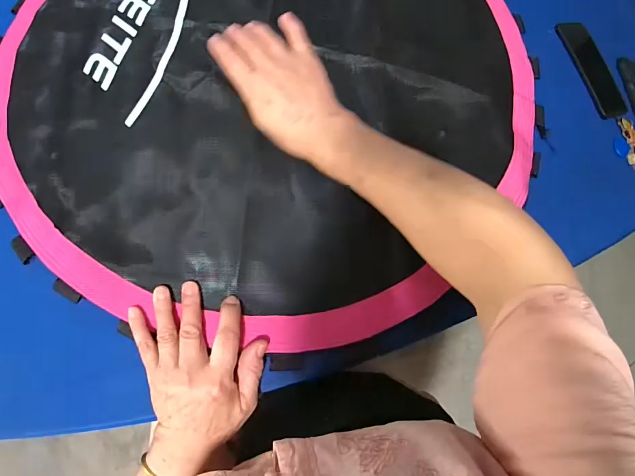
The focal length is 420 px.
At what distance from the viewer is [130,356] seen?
37.5 centimetres

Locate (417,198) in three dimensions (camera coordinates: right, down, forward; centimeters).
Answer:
(8.4, -3.2, 34.3)

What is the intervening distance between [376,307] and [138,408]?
0.262 m

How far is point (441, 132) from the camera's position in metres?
0.454

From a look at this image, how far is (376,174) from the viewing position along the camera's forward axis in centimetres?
36.2

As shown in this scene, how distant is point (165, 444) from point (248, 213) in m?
0.245

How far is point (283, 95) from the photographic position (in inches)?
15.14

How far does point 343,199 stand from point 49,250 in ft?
1.014

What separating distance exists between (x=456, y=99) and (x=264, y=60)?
0.233 meters

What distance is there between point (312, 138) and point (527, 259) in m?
0.217

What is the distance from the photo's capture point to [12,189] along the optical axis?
14.89 inches

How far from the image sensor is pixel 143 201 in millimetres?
403

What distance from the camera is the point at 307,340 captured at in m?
0.404

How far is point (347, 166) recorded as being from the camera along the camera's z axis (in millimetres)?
376

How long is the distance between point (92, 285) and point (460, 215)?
346 mm

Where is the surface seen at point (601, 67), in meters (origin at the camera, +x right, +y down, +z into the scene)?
(0.475, -0.260, 0.530)

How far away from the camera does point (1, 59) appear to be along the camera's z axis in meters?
0.407

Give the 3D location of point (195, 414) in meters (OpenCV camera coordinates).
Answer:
(-0.104, 0.160, 0.344)
